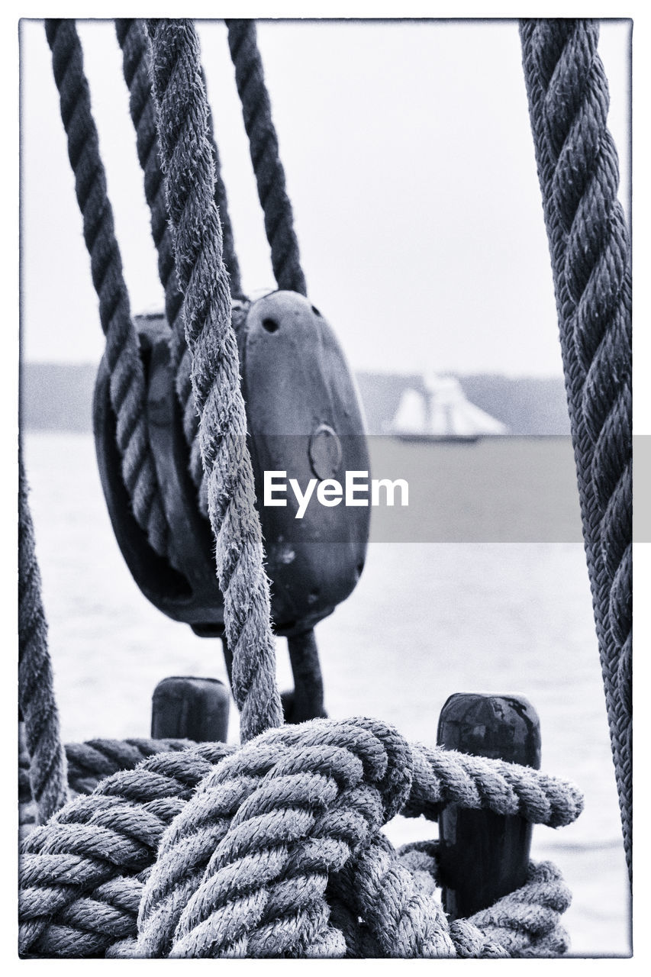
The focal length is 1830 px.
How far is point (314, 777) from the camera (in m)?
0.78
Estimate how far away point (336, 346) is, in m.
1.07
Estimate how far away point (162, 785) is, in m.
0.89
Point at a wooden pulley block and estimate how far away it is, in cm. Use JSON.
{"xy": [278, 442], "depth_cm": 100.9}
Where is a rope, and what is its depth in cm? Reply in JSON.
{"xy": [591, 324], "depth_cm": 81.1}
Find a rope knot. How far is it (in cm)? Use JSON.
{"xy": [272, 843], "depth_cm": 76.7}
